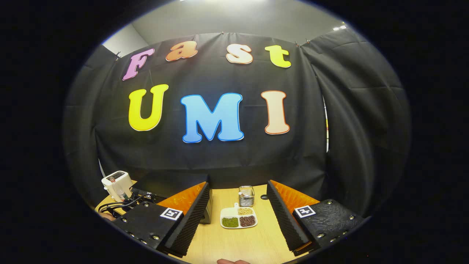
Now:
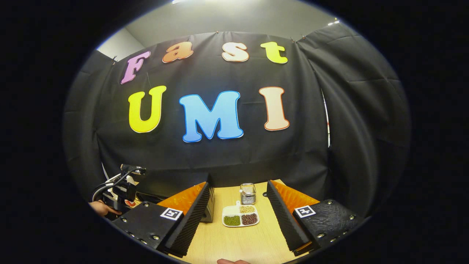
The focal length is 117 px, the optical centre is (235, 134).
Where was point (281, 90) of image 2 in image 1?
[283, 94]
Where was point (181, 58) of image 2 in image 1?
[185, 57]
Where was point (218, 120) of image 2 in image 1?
[220, 121]
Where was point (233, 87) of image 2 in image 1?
[236, 89]
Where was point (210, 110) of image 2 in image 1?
[212, 111]
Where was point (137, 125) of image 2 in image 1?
[136, 123]
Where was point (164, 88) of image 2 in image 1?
[166, 86]
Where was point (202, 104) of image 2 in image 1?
[204, 105]
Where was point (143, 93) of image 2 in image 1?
[144, 90]
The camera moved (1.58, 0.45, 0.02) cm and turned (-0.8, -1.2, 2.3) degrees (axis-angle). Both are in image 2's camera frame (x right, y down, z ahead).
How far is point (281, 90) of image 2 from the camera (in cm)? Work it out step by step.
In image 1: (283, 94)
Lens distortion: too large to triangulate
Depth by eye ≈ 60.4 cm
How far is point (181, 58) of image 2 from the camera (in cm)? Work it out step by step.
In image 1: (185, 57)
Lens distortion: too large to triangulate
Depth by eye ≈ 52.2 cm
